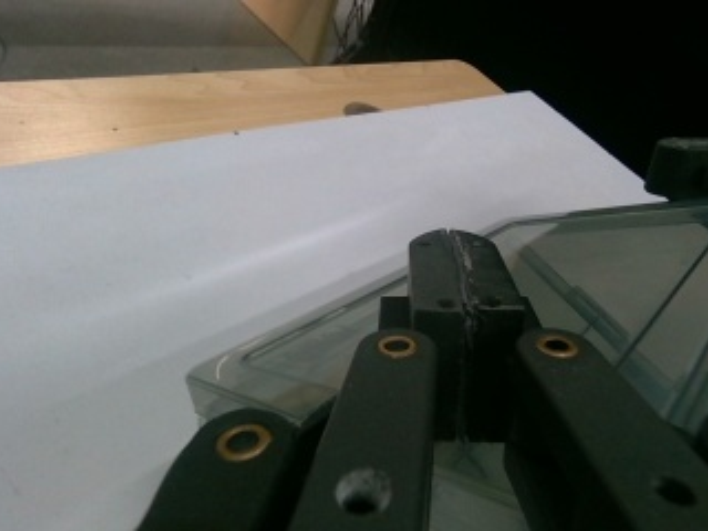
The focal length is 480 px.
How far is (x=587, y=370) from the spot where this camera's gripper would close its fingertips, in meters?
0.050

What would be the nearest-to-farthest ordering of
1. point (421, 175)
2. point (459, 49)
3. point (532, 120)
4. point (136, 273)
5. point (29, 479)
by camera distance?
point (29, 479), point (136, 273), point (421, 175), point (532, 120), point (459, 49)

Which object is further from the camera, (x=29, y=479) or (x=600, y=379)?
(x=29, y=479)

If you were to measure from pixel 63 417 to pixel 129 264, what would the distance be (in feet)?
0.244

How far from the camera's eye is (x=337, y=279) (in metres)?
0.264

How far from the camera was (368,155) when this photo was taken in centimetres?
35.8

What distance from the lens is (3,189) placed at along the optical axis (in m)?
0.239

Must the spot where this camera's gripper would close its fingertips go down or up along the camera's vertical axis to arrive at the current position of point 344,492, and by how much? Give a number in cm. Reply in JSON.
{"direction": "down", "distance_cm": 2.1}

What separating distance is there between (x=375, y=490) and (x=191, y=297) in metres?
0.196

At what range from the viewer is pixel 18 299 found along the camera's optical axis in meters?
0.205

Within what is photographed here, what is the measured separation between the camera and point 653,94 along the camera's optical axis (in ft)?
2.578

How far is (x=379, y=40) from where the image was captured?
1397 mm

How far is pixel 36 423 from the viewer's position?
0.178 m

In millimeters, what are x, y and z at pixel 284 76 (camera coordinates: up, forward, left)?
(170, 438, 62)

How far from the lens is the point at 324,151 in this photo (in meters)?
0.342

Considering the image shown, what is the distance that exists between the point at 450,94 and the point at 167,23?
1.624 meters

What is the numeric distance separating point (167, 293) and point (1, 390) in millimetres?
69

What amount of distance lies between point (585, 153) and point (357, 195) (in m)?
0.302

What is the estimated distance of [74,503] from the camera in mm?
165

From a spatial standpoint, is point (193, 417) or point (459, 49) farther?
point (459, 49)

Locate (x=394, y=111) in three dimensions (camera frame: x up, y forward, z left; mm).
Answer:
(134, 417, -36)

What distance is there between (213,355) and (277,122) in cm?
23.2

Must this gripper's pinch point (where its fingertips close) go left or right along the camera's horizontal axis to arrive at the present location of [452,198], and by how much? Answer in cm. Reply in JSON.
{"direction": "right", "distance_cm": 5.4}

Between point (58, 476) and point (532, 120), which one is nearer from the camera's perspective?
point (58, 476)

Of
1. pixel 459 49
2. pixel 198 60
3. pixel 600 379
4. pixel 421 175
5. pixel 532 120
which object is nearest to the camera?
pixel 600 379

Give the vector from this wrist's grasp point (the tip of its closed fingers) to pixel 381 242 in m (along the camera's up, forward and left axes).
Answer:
(0.016, 0.186, 0.003)

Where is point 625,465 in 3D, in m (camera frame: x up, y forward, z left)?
(-0.021, 0.048, -0.029)
